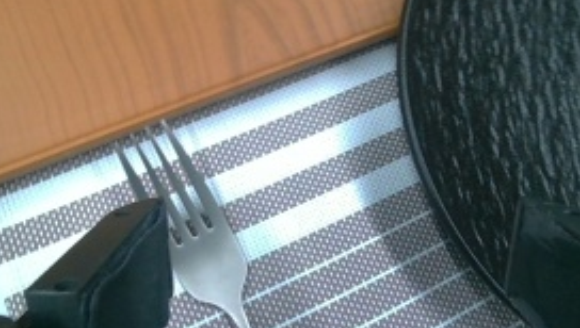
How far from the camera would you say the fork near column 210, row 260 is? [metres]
0.159
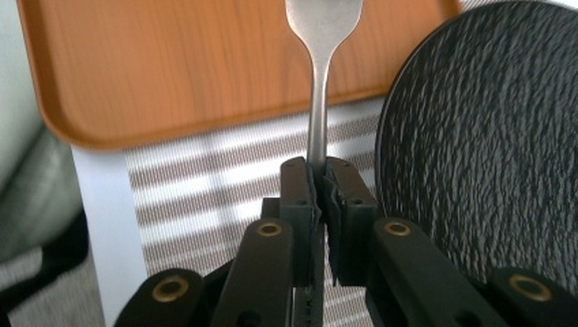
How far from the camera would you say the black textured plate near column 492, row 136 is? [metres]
0.192
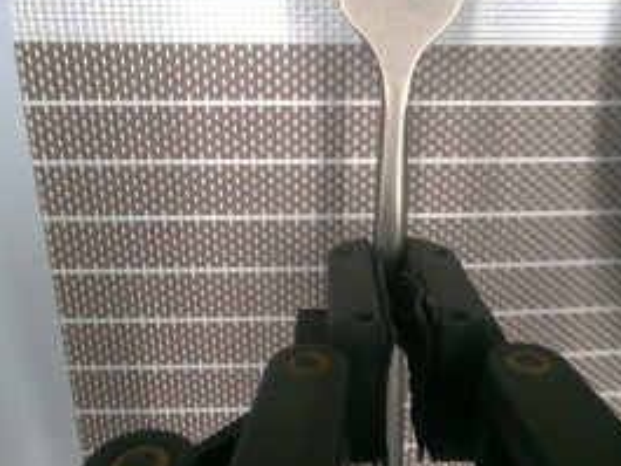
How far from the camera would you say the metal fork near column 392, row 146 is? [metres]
0.100
